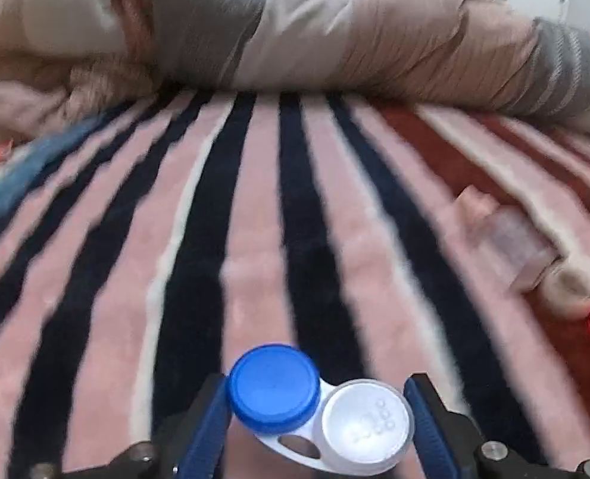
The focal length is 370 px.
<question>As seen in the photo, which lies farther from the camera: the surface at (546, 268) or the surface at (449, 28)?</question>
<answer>The surface at (449, 28).</answer>
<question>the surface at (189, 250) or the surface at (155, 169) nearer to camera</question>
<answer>The surface at (189, 250).</answer>
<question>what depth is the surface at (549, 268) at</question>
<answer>Approx. 0.193 m.</answer>
